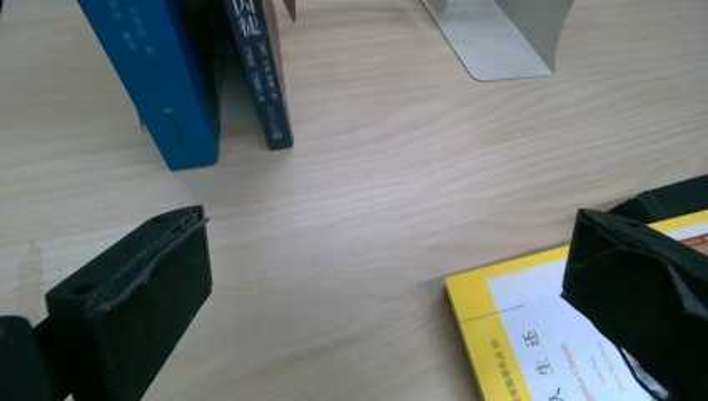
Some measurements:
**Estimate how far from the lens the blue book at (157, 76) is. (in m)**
0.160 meters

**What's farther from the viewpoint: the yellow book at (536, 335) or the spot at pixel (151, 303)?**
the yellow book at (536, 335)

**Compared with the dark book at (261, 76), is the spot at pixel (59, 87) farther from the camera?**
yes

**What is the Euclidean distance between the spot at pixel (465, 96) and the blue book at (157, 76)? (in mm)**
223 millimeters

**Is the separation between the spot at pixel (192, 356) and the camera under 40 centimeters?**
yes

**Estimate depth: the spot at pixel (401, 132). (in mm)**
260 millimeters

